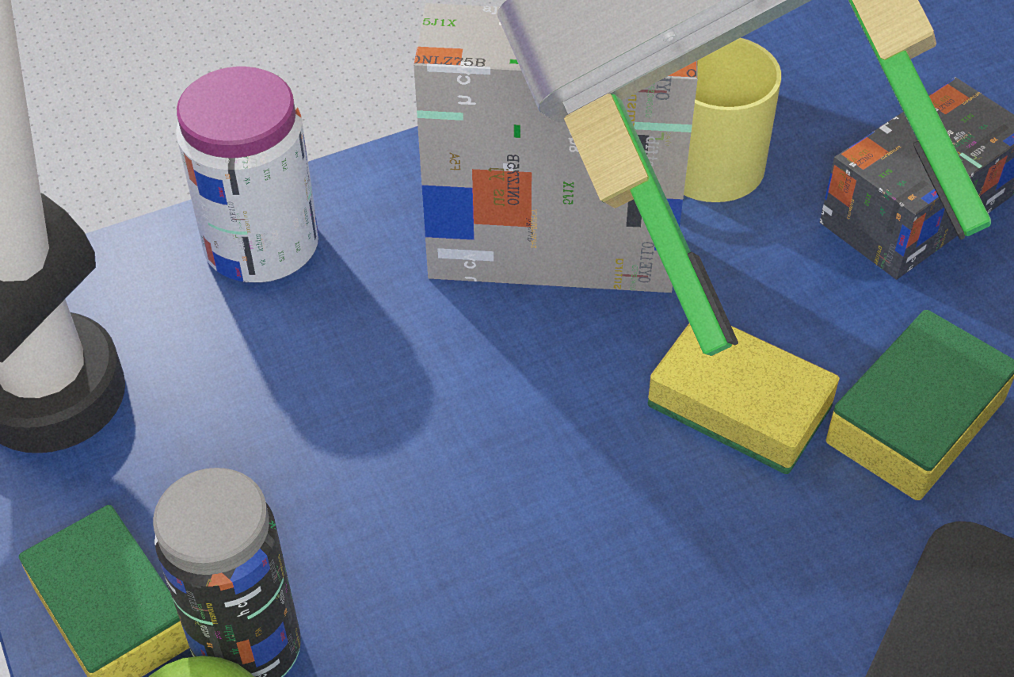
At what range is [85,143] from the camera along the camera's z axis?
6.964 ft

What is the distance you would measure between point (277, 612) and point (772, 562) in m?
0.29

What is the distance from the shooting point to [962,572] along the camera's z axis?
0.88m

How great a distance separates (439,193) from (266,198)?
0.11m

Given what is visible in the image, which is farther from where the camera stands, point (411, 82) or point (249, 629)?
point (411, 82)

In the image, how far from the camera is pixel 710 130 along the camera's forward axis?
103.0cm

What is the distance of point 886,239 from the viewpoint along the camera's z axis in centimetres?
101.9

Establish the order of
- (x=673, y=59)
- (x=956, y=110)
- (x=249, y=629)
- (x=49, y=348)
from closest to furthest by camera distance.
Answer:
(x=673, y=59) → (x=249, y=629) → (x=49, y=348) → (x=956, y=110)

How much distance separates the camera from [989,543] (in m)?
0.89

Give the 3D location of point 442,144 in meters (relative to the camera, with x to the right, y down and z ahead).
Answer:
(-0.040, -0.121, 0.937)

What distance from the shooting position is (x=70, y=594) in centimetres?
83.7

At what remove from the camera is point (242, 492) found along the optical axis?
2.477 feet

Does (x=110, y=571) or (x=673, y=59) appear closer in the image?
(x=673, y=59)

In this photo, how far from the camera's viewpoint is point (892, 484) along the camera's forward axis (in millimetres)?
923

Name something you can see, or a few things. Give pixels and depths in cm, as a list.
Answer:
- sponge (920, 403): 91.8 cm

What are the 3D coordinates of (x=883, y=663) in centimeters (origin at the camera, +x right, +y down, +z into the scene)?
(21.0, 18.1, 83.8)

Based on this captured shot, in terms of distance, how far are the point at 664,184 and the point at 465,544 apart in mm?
257

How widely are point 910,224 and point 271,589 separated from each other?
0.49 metres
